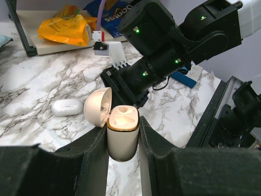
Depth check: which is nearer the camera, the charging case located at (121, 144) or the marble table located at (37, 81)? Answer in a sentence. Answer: When the charging case located at (121, 144) and the marble table located at (37, 81) are compared by distance to the camera, the closer is the charging case.
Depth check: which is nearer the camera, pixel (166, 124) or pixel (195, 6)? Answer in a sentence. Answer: When pixel (166, 124) and pixel (195, 6) are compared by distance to the camera, the closer is pixel (166, 124).
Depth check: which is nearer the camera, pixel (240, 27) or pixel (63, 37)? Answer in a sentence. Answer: When pixel (240, 27) and pixel (63, 37) are compared by distance to the camera, the closer is pixel (240, 27).
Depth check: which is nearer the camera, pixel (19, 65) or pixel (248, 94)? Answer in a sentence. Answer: When pixel (19, 65) and pixel (248, 94) are compared by distance to the camera, the closer is pixel (248, 94).
